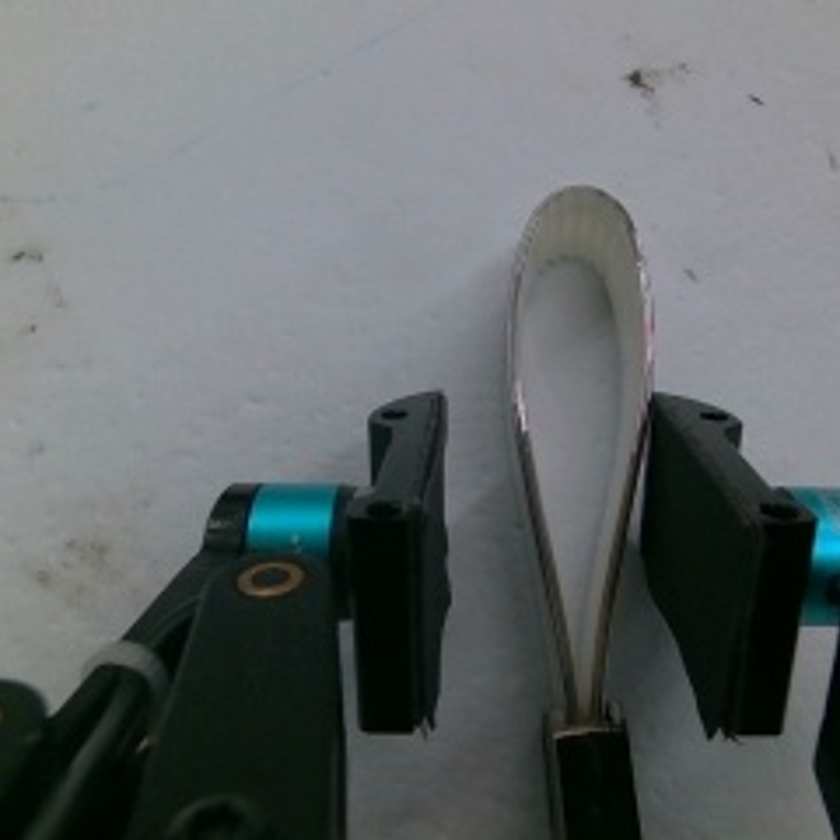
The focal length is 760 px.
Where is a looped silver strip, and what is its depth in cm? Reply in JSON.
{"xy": [579, 229], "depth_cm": 12.0}
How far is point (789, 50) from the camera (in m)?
0.149
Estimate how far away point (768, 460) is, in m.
0.117
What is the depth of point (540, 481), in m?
0.115
